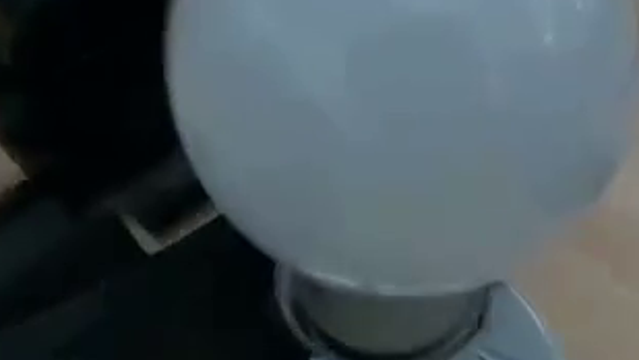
depth of the white frosted lightbulb located at (402, 63)
a: 13 centimetres b: 7 centimetres
b
Tell me the distance from the viewpoint to the surface at (197, 30).
a: 3 centimetres b: 8 centimetres
b
Would the surface at (7, 195) be more than 20 centimetres from the camera in this shot?
a: Yes b: No
b
Is the surface at (108, 226) in front of the surface at (180, 325), as seen from the camera?
a: No b: Yes
a
The surface at (282, 48) is less than 20 centimetres from camera, true?
a: Yes b: No
a
I want the one farther from the camera, the surface at (259, 145) or the surface at (617, 236).
a: the surface at (617, 236) b: the surface at (259, 145)
a
